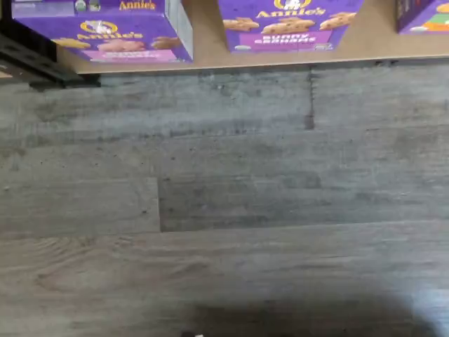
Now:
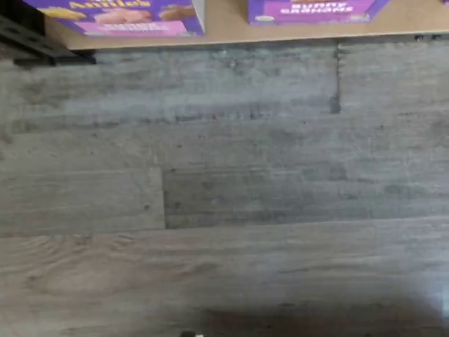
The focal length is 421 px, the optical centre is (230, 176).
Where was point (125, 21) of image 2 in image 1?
[124, 50]
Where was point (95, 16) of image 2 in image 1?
[98, 45]
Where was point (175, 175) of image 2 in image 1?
[169, 184]
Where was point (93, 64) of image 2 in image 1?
[98, 87]
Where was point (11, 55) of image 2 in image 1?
[27, 79]
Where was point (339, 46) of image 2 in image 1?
[312, 71]
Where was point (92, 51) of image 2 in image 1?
[97, 75]
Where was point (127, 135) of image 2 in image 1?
[127, 149]
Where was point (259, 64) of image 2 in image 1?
[243, 86]
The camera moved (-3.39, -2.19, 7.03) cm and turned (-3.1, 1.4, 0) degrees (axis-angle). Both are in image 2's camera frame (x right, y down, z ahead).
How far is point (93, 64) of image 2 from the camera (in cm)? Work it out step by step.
In image 1: (98, 87)
Lens distortion: small
With the camera's turn undone = (98, 87) rotated by (3.1, -1.4, 0) degrees = (85, 62)
Parallax in x = 85 − 93 = -8 px, too small to triangulate
Estimated depth ≈ 57.0 cm
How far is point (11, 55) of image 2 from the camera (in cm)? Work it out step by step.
In image 1: (27, 79)
Lens distortion: small
With the camera's turn undone = (27, 79) rotated by (3.1, -1.4, 0) degrees = (11, 53)
Parallax in y = 53 − 55 = -2 px, too small to triangulate
Estimated depth ≈ 52.8 cm
